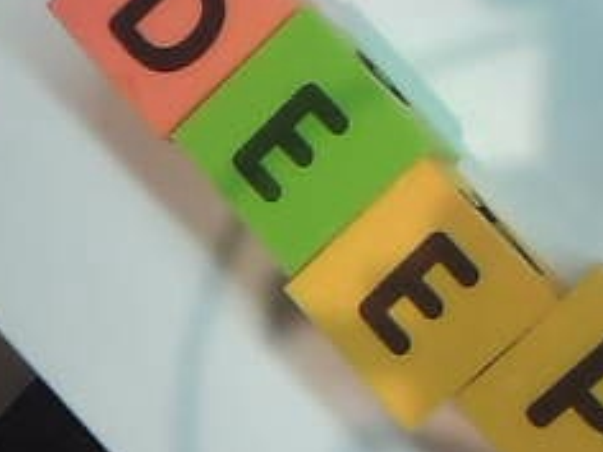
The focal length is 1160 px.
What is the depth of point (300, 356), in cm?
35.0
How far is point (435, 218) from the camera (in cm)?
29.2
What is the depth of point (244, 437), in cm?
35.3
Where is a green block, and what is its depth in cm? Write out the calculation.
Position in the image: (302, 134)
Edges: (233, 206), (383, 78)
Span in the image = √((383 - 233)² + (206 - 78)²) = 197 px
Real span ≈ 5.1 cm
Depth = focal length · real span / span in the image = 1160 · 5.1 / 197 = 30.0 cm
